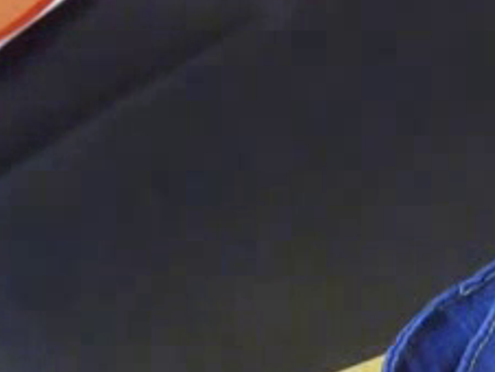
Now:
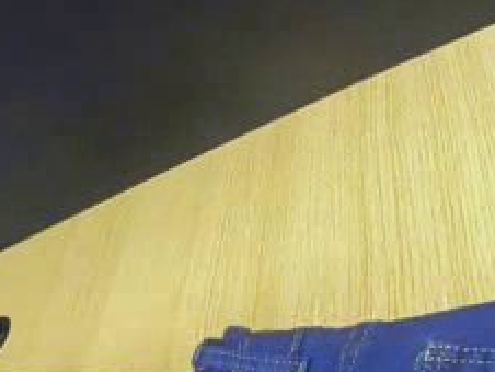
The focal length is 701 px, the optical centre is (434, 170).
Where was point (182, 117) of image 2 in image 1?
[295, 345]
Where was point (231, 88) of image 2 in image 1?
[345, 321]
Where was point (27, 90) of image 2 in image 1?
[136, 319]
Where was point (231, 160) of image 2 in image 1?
out of view
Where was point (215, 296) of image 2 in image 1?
out of view
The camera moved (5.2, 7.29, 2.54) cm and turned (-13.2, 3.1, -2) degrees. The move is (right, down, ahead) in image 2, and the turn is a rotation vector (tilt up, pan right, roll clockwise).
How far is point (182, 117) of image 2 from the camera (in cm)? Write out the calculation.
Match in image 1: (295, 345)
Lens distortion: too large to triangulate
Estimated depth ≈ 50.5 cm
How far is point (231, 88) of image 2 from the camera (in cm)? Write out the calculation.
Match in image 1: (345, 321)
Lens distortion: too large to triangulate
Estimated depth ≈ 49.2 cm
